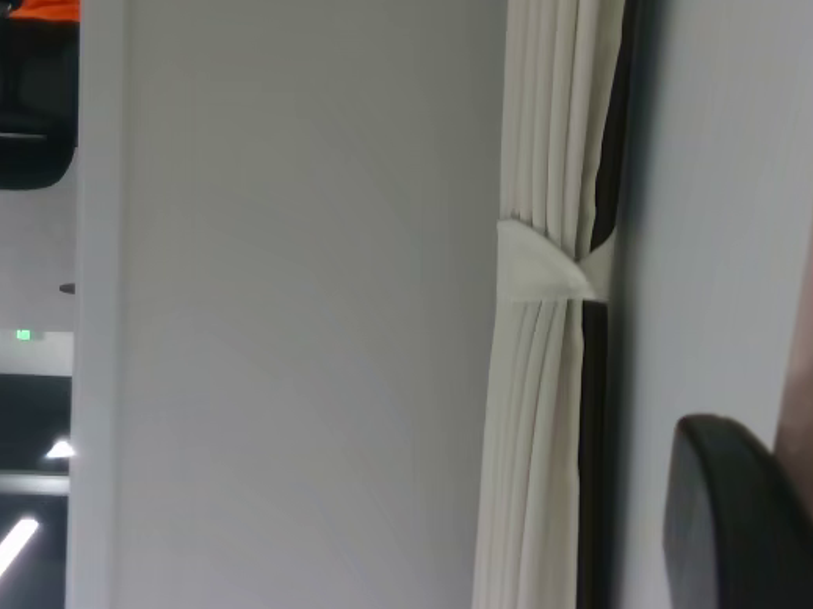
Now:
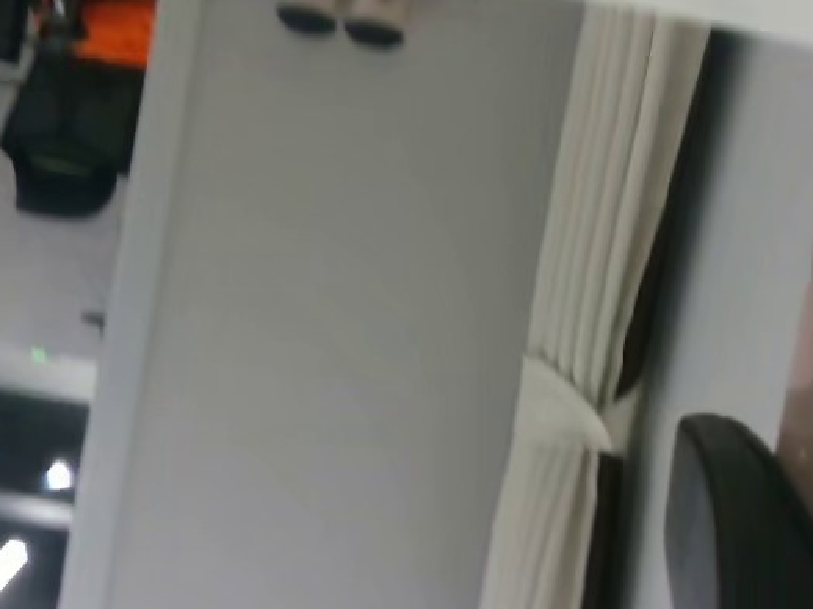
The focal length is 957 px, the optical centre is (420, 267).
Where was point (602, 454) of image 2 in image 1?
[584, 302]
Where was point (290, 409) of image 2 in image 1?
[276, 311]
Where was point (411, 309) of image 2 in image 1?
[381, 197]
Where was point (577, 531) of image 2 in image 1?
[570, 381]
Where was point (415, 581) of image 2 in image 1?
[422, 461]
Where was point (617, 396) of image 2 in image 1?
[594, 244]
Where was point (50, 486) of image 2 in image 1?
[49, 458]
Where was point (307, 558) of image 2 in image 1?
[313, 453]
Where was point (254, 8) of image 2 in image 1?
out of view
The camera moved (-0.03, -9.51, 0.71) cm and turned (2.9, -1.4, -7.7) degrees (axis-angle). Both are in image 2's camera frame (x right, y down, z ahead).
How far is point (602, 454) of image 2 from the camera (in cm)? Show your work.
Match in image 1: (584, 302)
Lens distortion: small
Without the rotation = (584, 302) rotated by (-2.9, 1.4, 7.7) degrees = (599, 374)
Shift in y = 374 - 454 = -80 px
Pixels from centre = 374 - 267 = 107 px
Depth = (focal length * move down - pixels from centre * move ahead) / shift = (957 * (-9.51) - 107 * 0.71) / (-80) = (-9101.07 - 75.97) / (-80) = -9177.04 / (-80) = 114.7 cm
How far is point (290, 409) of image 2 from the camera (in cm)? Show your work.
Match in image 1: (276, 311)
Lens distortion: small
Without the rotation = (276, 311) rotated by (-2.9, 1.4, 7.7) degrees = (292, 341)
Shift in y = 341 - 409 = -68 px
Pixels from centre = 341 - 267 = 74 px
Depth = (focal length * move down - pixels from centre * move ahead) / shift = (957 * (-9.51) - 74 * 0.71) / (-68) = (-9101.07 - 52.54) / (-68) = -9153.61 / (-68) = 134.6 cm
